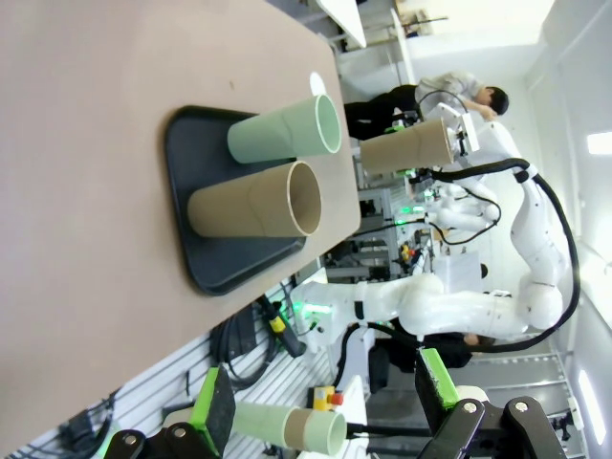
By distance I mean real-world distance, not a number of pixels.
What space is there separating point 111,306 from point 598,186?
12.341 feet

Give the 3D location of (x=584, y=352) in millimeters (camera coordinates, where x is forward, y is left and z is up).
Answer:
(2668, -2932, -1231)

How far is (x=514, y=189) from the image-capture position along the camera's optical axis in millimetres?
4068

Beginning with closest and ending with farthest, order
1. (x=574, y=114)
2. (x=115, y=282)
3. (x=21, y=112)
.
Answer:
(x=21, y=112) < (x=115, y=282) < (x=574, y=114)

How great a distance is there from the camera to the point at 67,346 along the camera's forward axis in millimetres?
269

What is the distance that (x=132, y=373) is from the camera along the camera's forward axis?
0.333 metres

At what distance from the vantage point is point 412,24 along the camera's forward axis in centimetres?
349.4

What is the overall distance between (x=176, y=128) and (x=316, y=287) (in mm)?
678

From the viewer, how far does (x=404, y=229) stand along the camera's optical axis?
2.201m

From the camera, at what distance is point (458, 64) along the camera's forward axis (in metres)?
3.553

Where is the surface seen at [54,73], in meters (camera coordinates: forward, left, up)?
(0.260, 0.256, 0.166)

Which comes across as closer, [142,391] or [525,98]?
[142,391]

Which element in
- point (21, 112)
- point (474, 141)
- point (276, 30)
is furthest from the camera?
point (276, 30)

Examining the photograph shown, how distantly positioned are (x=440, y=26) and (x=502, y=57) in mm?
856

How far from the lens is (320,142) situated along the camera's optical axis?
1.481ft

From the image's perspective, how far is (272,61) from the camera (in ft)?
2.160

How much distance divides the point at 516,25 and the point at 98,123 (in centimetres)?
446.5

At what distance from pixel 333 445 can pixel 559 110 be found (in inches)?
169.50

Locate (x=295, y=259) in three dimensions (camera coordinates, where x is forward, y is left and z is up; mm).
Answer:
(683, 22, -47)

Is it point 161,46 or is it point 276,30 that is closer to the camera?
point 161,46

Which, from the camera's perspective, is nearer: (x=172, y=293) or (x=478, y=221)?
(x=172, y=293)

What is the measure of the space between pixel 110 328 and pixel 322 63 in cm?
88.2

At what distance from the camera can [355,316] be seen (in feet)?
3.084
